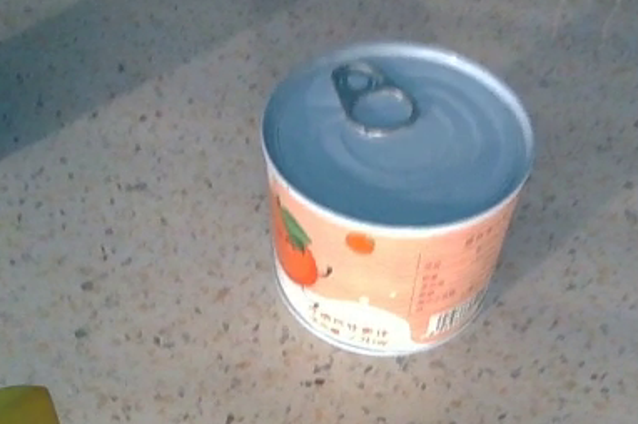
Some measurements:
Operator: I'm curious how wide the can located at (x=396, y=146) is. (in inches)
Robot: The breadth of the can located at (x=396, y=146) is about 2.5 in.
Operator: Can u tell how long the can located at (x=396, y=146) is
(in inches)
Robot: The maximum extent of the can located at (x=396, y=146) is roughly 3.7 in.
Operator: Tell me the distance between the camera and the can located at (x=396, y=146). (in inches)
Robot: The camera is separated from the can located at (x=396, y=146) by 6.9 in.
